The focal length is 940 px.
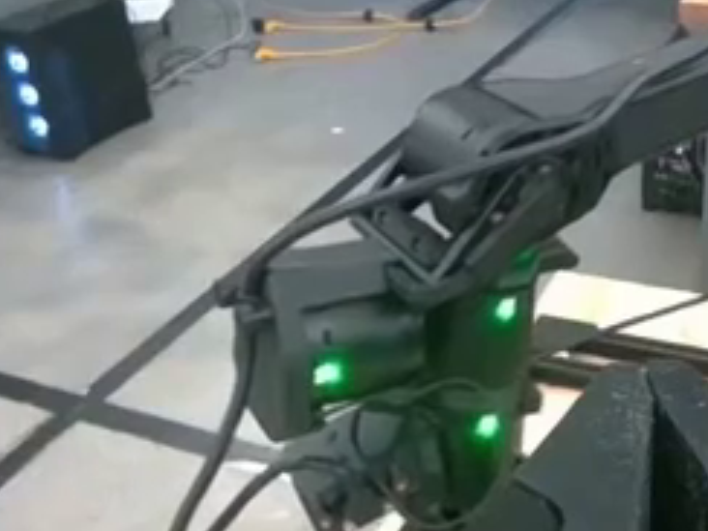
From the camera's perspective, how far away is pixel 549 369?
88.4 cm

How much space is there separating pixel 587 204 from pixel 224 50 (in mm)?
4673

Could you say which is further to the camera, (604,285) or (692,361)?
(604,285)

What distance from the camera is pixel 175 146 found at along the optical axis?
3.971m

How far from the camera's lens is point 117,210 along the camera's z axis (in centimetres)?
352.5

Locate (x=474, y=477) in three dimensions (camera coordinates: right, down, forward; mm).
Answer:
(58, 102, 451)

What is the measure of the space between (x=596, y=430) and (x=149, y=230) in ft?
10.966

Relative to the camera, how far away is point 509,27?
477.4 centimetres

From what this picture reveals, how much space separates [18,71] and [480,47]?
2.000 metres

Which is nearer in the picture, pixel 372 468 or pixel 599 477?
pixel 599 477

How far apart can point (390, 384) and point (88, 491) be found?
1985 millimetres

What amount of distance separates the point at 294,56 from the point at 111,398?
103.46 inches

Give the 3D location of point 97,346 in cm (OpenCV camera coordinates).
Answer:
(-67.4, 21.9, 277.2)

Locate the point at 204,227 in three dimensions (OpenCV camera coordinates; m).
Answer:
(-0.477, -0.128, 3.318)

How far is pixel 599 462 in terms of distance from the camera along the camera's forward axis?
0.250ft

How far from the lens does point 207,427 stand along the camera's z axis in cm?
237.3

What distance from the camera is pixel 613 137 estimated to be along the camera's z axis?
0.421 metres

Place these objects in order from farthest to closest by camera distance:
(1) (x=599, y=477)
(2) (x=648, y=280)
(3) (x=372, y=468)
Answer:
(2) (x=648, y=280) > (3) (x=372, y=468) > (1) (x=599, y=477)

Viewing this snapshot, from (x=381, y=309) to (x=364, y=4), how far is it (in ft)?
16.845

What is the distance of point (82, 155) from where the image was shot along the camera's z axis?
399.6 centimetres

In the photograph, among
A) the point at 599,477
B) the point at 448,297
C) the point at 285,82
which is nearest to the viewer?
the point at 599,477

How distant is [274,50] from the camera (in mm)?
4892

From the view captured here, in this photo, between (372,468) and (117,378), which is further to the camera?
(117,378)
